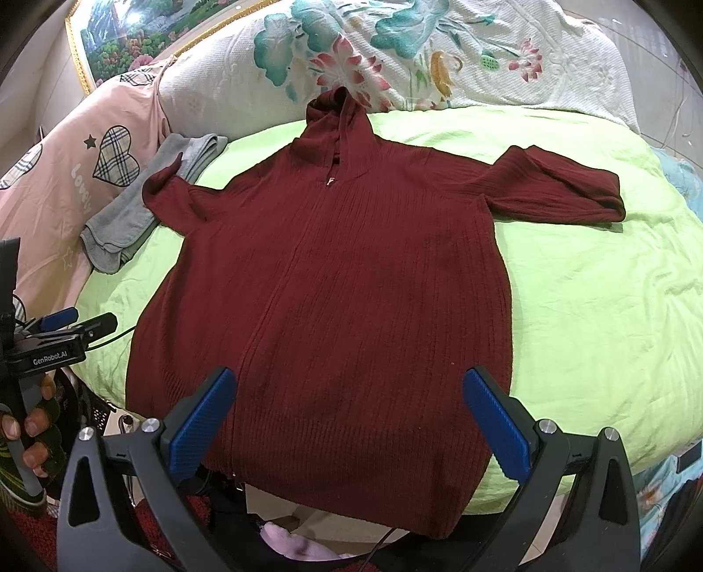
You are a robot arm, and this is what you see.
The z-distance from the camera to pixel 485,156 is 15 in.
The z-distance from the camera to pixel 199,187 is 20 in.
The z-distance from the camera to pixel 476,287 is 9 in.
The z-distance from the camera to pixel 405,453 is 7 in.
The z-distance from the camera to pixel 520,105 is 18 in.
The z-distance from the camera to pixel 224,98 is 22 in.
